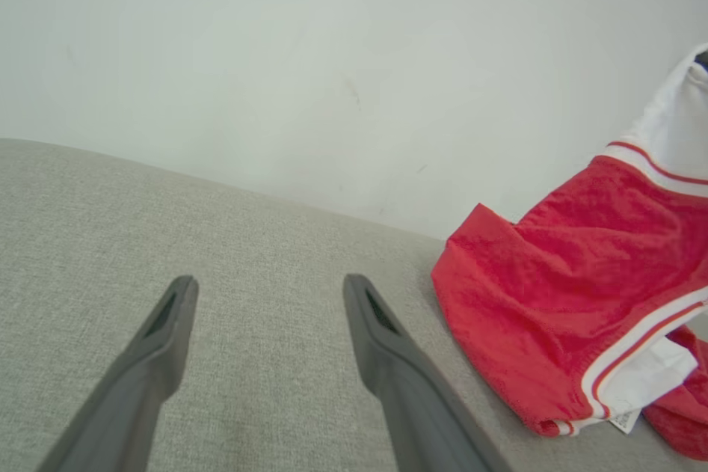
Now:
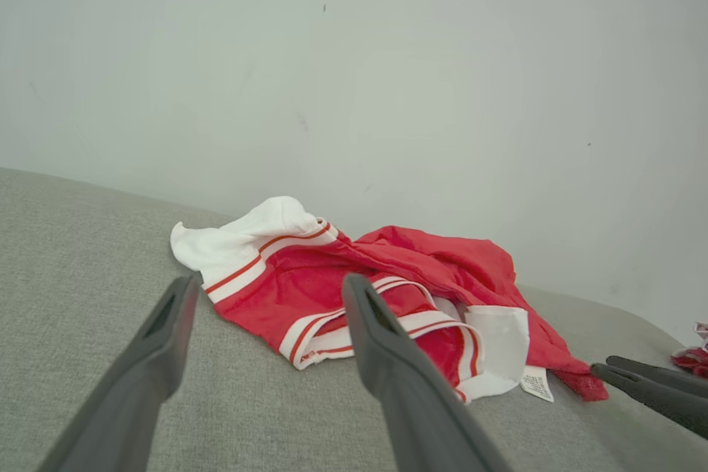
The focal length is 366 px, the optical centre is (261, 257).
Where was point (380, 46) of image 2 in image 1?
[448, 9]
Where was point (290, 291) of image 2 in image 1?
hidden
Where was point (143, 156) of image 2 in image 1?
[183, 132]
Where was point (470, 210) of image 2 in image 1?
[536, 196]
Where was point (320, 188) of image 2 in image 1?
[370, 169]
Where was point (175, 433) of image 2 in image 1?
[236, 462]
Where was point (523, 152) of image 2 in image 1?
[603, 133]
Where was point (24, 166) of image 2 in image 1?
[60, 141]
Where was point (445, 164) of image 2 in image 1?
[513, 145]
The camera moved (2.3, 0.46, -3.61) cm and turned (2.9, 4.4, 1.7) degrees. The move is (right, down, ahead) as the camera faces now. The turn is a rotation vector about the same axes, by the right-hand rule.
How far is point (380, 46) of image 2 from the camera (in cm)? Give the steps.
Match in image 1: (448, 9)
Lens distortion: too large to triangulate
Estimated depth ≈ 56.3 cm
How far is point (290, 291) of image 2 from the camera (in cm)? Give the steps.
Match in image 1: hidden, so can't triangulate
Estimated depth ≈ 27.8 cm
